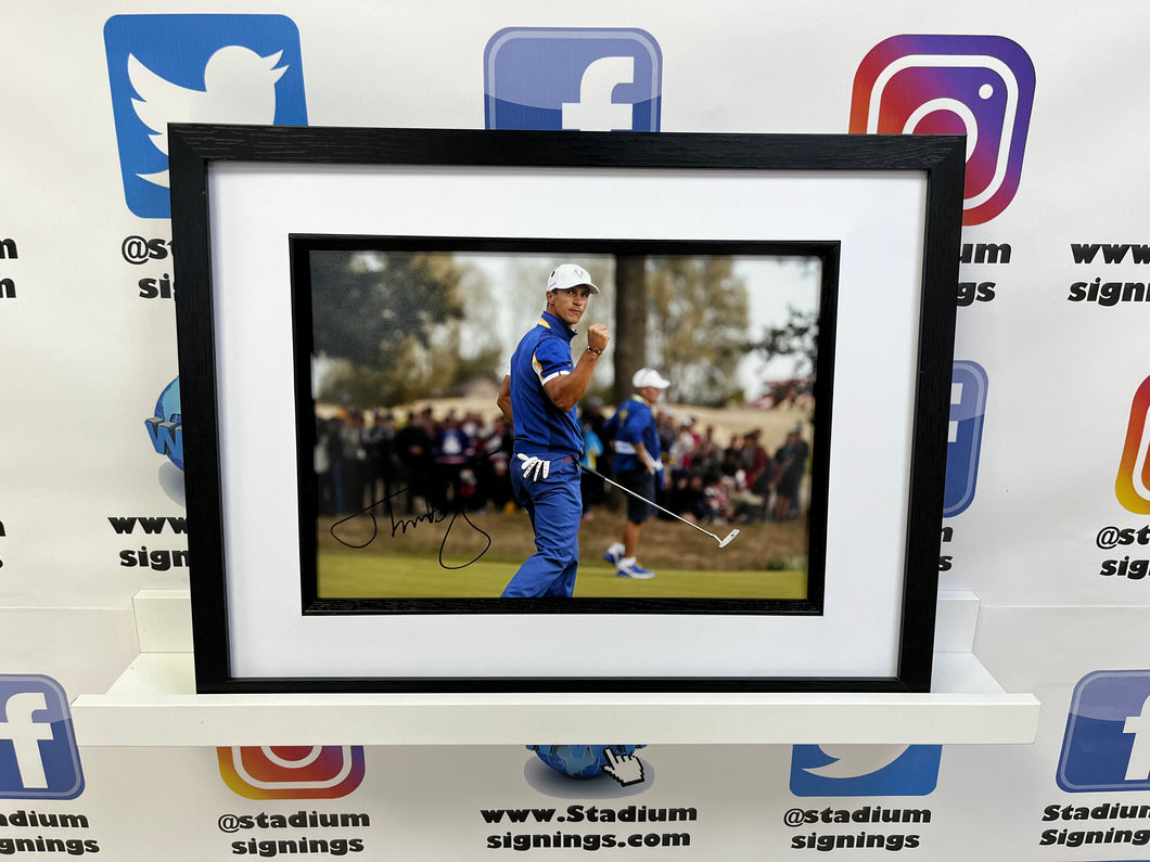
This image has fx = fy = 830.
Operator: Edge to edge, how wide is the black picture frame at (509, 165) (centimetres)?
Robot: 43.0 centimetres
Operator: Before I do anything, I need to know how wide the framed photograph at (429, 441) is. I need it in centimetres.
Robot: 44.9 centimetres
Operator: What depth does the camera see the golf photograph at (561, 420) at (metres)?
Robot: 0.496 metres
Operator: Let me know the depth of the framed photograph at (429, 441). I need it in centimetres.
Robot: 50.1 centimetres
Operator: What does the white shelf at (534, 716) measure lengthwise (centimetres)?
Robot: 55.0 centimetres
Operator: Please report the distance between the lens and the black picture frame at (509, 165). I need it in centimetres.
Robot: 46.4 centimetres
